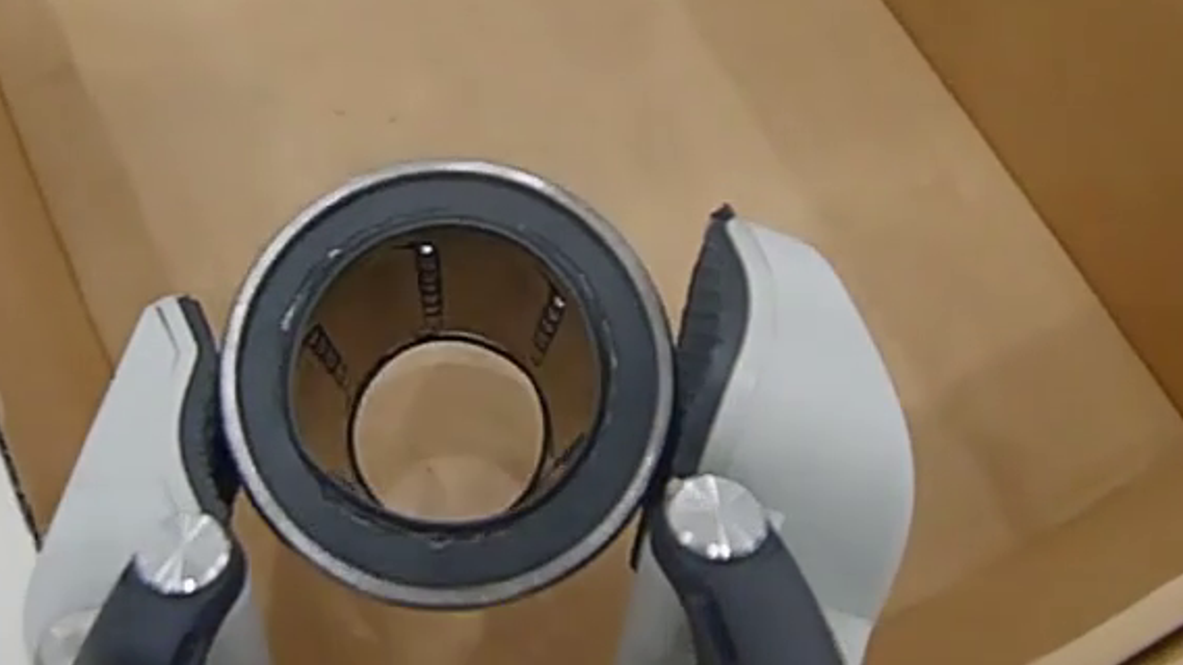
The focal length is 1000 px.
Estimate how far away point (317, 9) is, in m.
0.246
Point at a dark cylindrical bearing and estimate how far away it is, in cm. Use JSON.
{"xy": [512, 237], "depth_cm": 11.8}
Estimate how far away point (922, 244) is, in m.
0.219
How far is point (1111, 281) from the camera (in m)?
0.207
